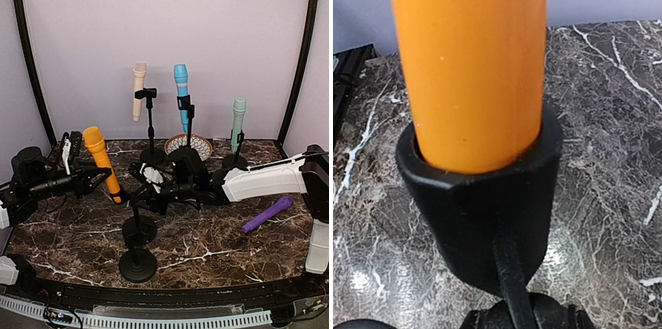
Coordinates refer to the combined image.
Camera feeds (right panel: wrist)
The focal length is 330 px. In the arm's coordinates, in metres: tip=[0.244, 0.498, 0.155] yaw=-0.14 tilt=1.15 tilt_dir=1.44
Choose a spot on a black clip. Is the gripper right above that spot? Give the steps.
Black clip: pixel (479, 206)
Where the gripper would land: (527, 325)
Offset right in the picture ≈ -0.009 m
Offset up in the picture ≈ 0.016 m
Picture right, in the arm's axes = (cos(yaw), sin(yaw)) = (cos(-0.14), sin(-0.14)) = (0.990, -0.140)
Picture up, in the arm's axes = (-sin(yaw), cos(yaw)) = (0.140, 0.990)
Move = offset right * picture right + offset up * picture up = -0.009 * (0.990, -0.140) + 0.016 * (0.140, 0.990) = (-0.007, 0.017) m
Target = tip + move = (0.244, 0.498) + (-0.007, 0.017) = (0.237, 0.515) m
Distance to move = sqrt((-0.007)^2 + 0.017^2) = 0.018 m
Lined up (within 0.02 m)? 0.018 < 0.02, so yes
